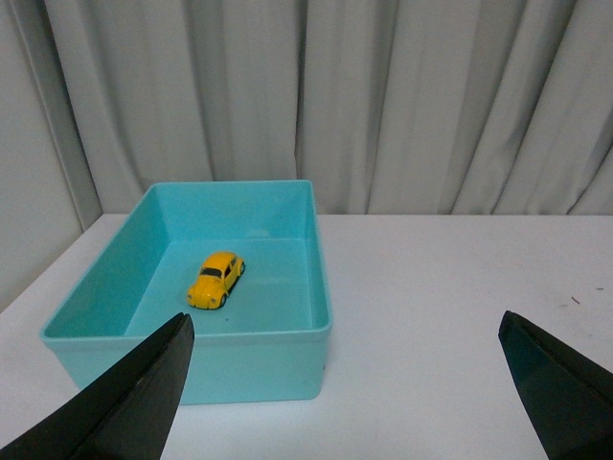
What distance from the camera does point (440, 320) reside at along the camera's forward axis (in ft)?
1.521

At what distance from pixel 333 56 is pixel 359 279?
31.2 cm

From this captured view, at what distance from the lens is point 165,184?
0.557 m

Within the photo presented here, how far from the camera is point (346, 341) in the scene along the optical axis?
1.423ft

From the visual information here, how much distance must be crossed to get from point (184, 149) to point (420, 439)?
50.3 centimetres

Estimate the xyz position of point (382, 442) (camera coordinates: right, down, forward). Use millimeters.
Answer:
(67, 182, 334)

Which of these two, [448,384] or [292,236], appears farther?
[292,236]

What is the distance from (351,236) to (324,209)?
72mm

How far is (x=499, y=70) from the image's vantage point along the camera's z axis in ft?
1.827

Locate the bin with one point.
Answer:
[321,287]

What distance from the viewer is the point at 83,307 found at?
0.361 m

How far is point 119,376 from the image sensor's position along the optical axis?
2.94 inches

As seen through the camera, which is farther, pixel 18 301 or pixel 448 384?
pixel 18 301

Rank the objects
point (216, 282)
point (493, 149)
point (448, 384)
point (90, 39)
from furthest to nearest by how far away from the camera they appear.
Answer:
point (493, 149), point (90, 39), point (216, 282), point (448, 384)

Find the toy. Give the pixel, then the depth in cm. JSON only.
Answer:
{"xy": [215, 278], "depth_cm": 45.7}

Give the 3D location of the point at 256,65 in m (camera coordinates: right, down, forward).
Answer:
(-0.070, -0.239, 0.536)

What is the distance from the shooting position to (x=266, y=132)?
587mm

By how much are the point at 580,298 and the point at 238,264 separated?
0.455 meters

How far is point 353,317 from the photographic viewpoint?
18.35 inches
